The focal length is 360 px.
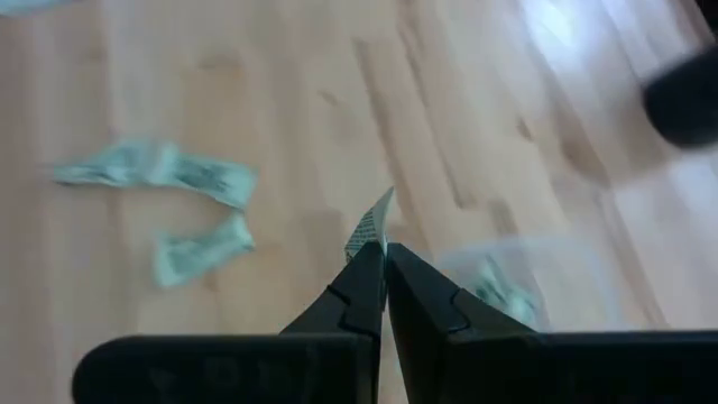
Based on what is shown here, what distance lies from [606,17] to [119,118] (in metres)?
0.448

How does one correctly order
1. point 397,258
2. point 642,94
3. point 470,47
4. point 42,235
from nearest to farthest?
point 397,258, point 42,235, point 470,47, point 642,94

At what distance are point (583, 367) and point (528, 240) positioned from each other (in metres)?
0.268

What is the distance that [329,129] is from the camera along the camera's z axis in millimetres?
270

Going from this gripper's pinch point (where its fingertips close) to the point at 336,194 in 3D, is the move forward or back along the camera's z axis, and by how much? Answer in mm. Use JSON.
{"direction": "forward", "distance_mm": 148}

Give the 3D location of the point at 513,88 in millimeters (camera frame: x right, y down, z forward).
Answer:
(136, -98, 316)

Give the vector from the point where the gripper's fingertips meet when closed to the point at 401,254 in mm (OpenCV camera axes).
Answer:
(1, -4, -13)

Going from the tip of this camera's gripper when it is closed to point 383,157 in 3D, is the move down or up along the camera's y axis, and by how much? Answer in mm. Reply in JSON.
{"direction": "up", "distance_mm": 50}

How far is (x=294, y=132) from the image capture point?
0.864 ft

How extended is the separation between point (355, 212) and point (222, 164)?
0.312ft

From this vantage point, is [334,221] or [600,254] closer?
[334,221]

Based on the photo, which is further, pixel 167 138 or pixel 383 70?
pixel 383 70

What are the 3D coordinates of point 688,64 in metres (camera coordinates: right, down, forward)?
(0.285, -0.117, 0.311)

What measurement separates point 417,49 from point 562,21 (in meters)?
0.162

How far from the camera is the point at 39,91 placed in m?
0.234

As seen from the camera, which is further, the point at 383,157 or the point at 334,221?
the point at 383,157

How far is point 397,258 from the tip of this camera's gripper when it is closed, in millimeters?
16

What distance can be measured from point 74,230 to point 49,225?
14 millimetres

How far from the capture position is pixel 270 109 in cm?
26.4

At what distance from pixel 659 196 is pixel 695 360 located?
36.6cm

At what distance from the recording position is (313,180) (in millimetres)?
257

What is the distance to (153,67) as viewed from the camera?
25.4 cm

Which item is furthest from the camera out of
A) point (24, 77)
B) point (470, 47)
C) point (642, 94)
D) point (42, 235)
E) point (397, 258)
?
point (642, 94)

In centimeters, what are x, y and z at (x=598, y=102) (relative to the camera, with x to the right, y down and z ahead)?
(22.2, -9.0, 33.2)

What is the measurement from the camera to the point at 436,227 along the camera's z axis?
266mm

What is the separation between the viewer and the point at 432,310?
67mm

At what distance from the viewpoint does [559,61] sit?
0.336m
